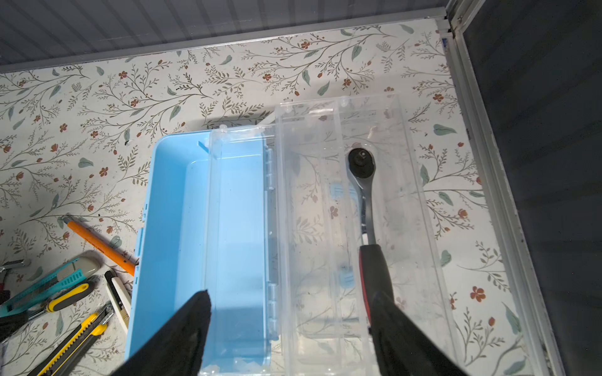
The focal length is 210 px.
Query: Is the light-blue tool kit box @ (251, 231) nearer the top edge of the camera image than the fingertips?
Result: Yes
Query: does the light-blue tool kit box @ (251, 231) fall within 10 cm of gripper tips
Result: No
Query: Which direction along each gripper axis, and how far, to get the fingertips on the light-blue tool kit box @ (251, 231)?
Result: Left by 5.3 cm, down by 11.0 cm, forward by 18.5 cm
